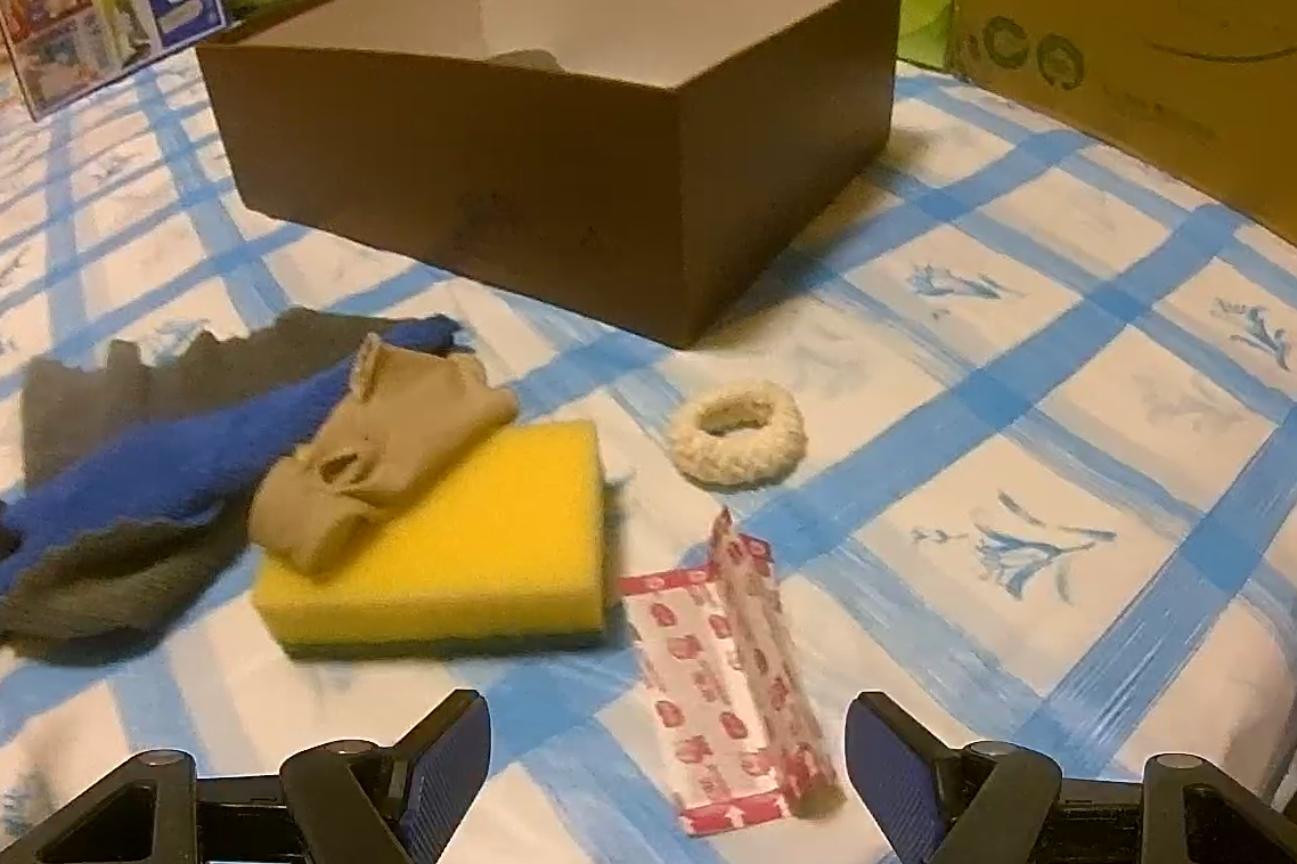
So which is further, the yellow sponge or the cream scrunchie?
Answer: the cream scrunchie
Now determine: the red-patterned packet or the brown open box, which is farther from the camera?
Answer: the brown open box
From the camera, how far is the beige stocking?
Answer: 26.0 cm
How much is the width of the cream scrunchie?
Answer: 5.1 cm
